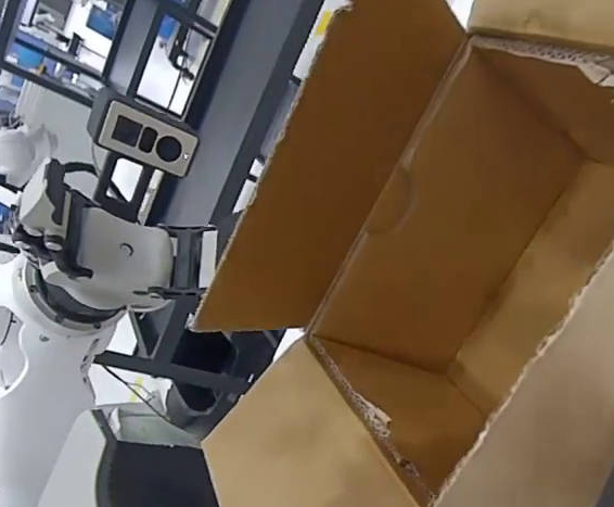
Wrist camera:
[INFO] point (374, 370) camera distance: 15.4 inches
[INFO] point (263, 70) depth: 31.4 inches
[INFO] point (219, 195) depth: 30.8 inches
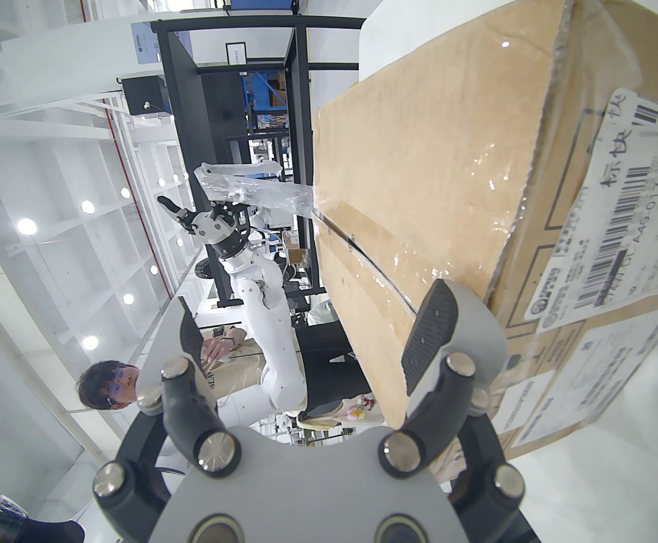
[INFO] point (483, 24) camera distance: 2.9 inches
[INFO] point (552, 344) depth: 4.4 inches
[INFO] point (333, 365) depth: 38.3 inches
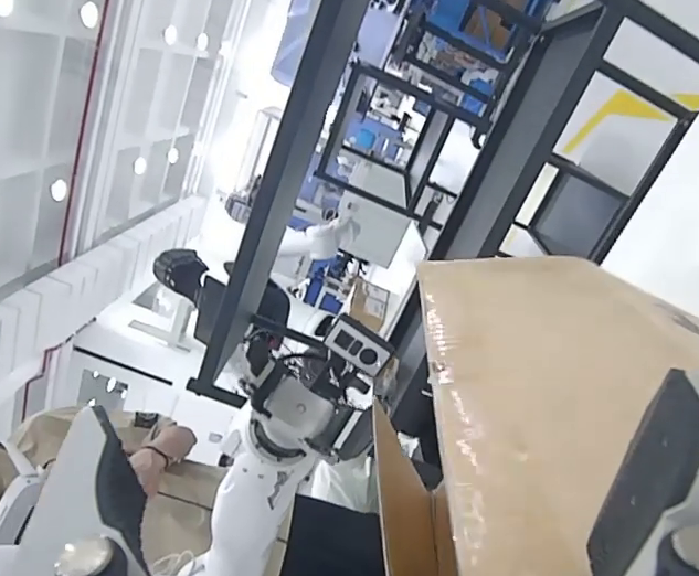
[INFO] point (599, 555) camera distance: 3.2 inches
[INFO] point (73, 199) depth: 223.2 inches
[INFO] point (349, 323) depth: 20.7 inches
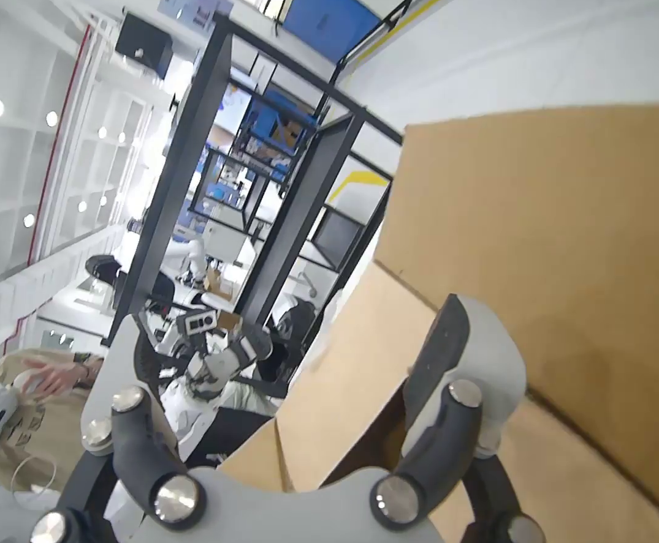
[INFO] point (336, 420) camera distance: 9.9 inches
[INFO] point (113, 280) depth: 61.4 inches
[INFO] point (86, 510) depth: 2.2 inches
